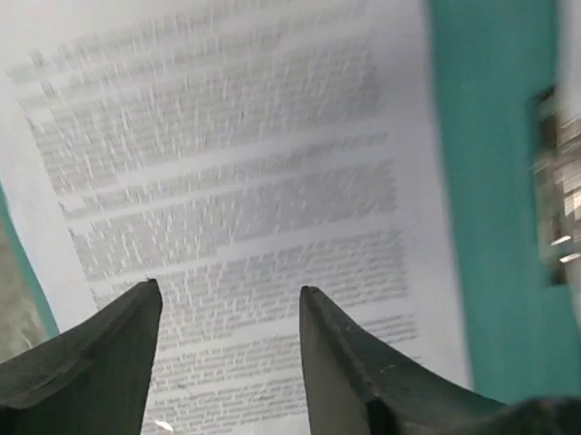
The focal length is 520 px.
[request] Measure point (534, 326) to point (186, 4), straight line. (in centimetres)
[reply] 23.4 cm
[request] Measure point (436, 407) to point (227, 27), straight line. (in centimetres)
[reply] 20.2 cm
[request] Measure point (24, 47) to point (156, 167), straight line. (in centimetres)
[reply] 8.0 cm
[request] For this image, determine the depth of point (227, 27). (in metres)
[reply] 0.231 m
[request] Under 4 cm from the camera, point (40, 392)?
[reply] No
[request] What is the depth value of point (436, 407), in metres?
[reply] 0.067 m
